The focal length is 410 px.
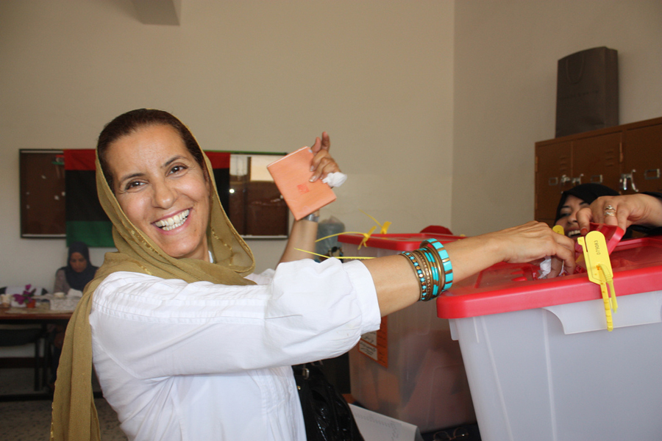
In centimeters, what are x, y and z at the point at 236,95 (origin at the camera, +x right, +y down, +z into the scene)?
(-97, -129, 419)

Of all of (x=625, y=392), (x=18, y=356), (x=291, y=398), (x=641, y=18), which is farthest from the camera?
(x=18, y=356)

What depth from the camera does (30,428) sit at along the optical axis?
2.77 meters

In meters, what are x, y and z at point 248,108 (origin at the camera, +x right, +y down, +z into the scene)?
(-0.85, -1.16, 4.20)

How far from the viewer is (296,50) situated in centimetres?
427

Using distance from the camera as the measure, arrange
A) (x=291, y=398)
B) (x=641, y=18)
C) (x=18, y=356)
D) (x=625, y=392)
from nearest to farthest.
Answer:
(x=625, y=392) < (x=291, y=398) < (x=641, y=18) < (x=18, y=356)

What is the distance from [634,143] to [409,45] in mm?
3022

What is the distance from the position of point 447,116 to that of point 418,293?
14.1ft

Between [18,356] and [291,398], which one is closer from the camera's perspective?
[291,398]

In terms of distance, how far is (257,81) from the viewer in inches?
166

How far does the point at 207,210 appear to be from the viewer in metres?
1.02

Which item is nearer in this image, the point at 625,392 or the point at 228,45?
the point at 625,392

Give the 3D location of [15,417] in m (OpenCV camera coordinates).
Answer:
(-2.28, 1.42, 2.94)

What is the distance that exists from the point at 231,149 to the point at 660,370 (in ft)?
13.2

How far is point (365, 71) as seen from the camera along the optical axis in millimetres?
4375

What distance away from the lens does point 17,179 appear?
3.96m

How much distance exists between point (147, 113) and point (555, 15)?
10.2 ft

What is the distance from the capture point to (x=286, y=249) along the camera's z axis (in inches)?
51.1

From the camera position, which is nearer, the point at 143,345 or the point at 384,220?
the point at 143,345

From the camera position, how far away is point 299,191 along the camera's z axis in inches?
43.1

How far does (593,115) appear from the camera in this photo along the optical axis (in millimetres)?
2342

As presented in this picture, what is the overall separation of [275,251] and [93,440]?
11.4 feet

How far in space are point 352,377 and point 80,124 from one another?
3959 millimetres
